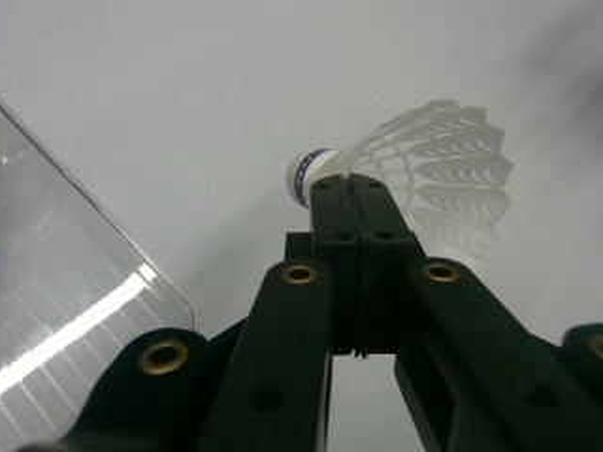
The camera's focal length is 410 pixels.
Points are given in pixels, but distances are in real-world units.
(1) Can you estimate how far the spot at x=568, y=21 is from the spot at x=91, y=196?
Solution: Roughly 44.1cm.
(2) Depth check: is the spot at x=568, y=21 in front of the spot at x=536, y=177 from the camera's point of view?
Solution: No.
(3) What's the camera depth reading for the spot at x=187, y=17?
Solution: Roughly 32.0cm.
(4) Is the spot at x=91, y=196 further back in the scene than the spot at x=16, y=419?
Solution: Yes.
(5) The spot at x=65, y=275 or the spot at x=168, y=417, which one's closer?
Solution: The spot at x=168, y=417.
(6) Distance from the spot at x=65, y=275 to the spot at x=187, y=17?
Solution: Roughly 21.7cm.
